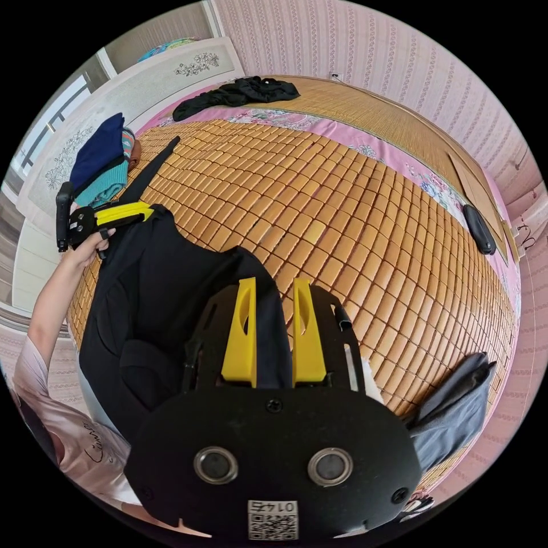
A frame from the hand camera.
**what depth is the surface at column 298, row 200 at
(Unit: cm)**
Approximately 21.2 cm

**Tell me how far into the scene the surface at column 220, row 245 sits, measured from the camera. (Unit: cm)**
Approximately 20.4 cm

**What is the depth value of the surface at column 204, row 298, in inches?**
Approximately 7.2 in

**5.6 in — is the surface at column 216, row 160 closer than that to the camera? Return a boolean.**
False

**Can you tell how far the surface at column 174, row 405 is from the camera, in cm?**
Approximately 4.0 cm

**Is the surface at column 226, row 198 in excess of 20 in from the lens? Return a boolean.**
False

